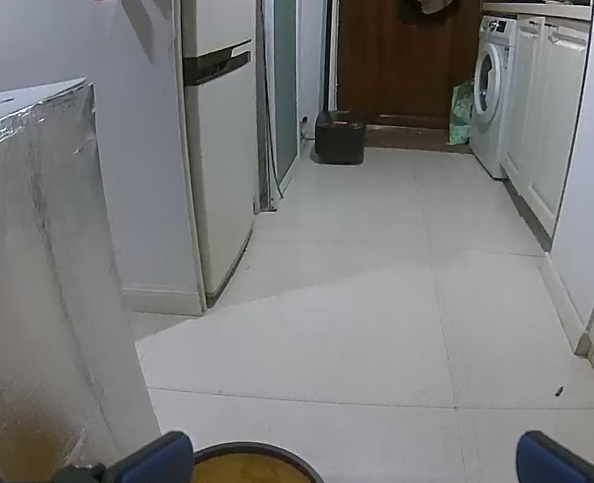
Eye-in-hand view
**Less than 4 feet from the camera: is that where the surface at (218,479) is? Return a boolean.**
true

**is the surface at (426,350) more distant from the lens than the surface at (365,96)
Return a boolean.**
false

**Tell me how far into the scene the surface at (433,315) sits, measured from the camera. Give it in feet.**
approximately 4.5 feet

